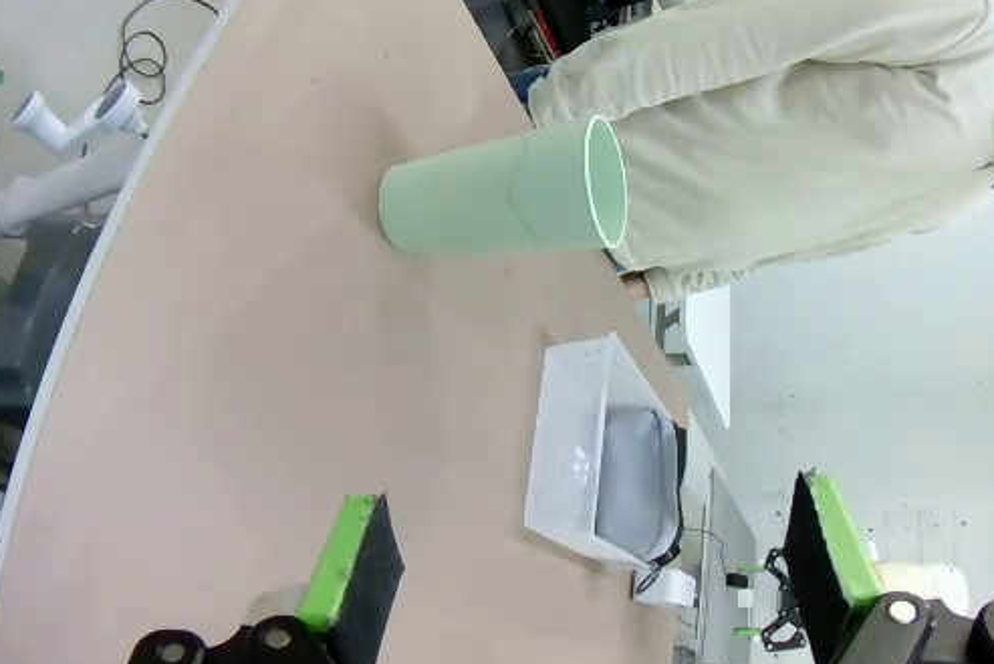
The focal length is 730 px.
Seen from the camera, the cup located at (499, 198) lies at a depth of 45.6 cm.
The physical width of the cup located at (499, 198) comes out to 7.3 cm.
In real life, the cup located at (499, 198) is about 17.5 cm long.
